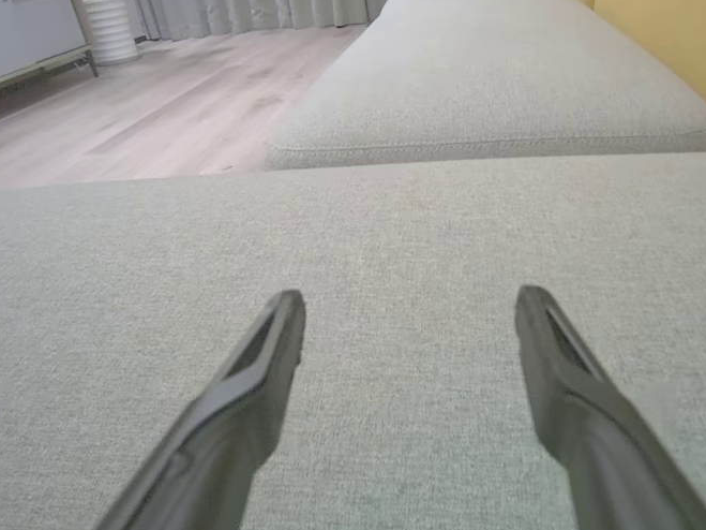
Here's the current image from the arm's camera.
[INFO] 3D dist pixel (617, 260) to pixel (555, 137): 33 cm.
[INFO] range delta pixel (555, 137) minus pixel (153, 302): 27 cm.
[INFO] pixel (8, 417) depth value: 24 cm.
[INFO] pixel (544, 149) distance to camera: 56 cm.
